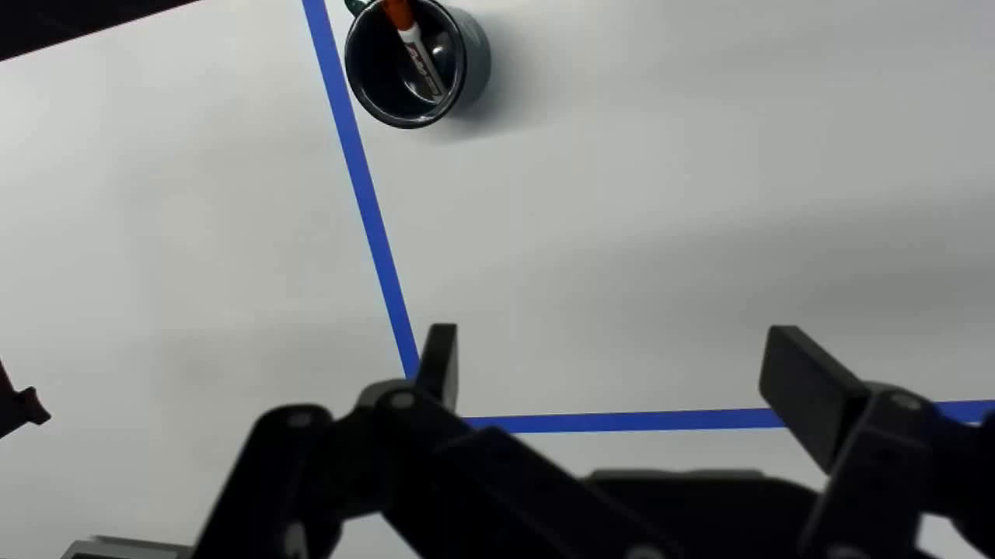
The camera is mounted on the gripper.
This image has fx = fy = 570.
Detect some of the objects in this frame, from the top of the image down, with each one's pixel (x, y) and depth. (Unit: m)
orange and white marker: [404, 23]; 0.434 m
dark green mug: [381, 73]; 0.496 m

